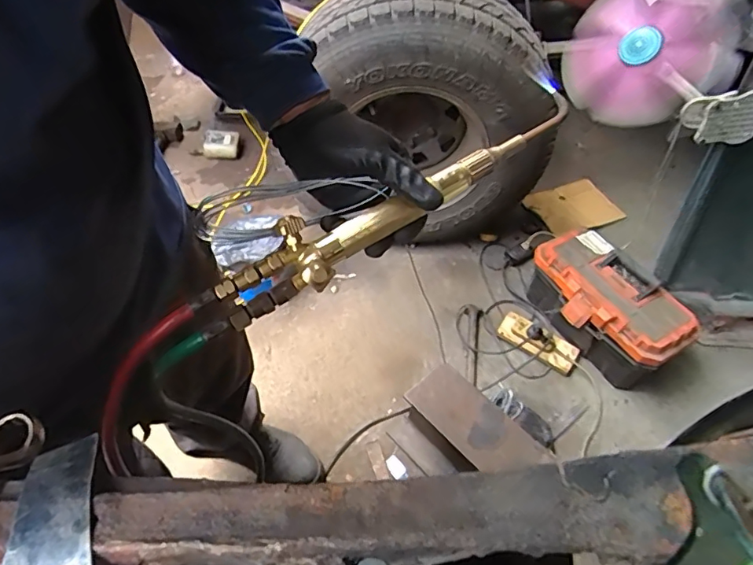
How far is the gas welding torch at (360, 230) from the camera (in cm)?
44.5
